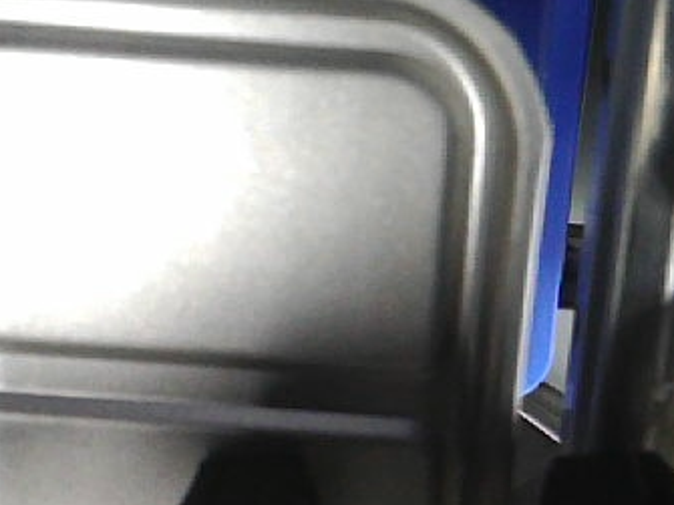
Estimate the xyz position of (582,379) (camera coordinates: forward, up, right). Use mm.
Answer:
(131, -17, 33)

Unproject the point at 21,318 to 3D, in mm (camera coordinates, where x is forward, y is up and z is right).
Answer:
(121, -8, -37)

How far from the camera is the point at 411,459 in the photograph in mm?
119

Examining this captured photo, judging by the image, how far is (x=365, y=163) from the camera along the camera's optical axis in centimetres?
10.8

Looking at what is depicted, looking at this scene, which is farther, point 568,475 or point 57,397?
point 57,397

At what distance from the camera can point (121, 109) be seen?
0.110m

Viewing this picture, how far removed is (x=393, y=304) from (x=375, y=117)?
0.022m

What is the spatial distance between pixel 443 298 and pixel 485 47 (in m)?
0.029

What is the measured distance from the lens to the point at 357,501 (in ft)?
0.398

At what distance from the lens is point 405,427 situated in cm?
11.8

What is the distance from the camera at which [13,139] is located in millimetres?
113

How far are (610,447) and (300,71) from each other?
6.5 centimetres

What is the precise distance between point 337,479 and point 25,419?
39 millimetres

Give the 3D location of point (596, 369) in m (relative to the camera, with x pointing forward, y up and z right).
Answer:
(0.129, -0.016, 0.034)

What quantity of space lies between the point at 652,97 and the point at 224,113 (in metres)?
0.053

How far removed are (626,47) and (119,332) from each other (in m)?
0.071

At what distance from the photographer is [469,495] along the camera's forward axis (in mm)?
118

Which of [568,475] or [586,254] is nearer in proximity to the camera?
[568,475]

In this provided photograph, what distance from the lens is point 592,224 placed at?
0.129m

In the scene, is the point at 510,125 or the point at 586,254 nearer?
the point at 510,125

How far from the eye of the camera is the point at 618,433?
12.9 centimetres
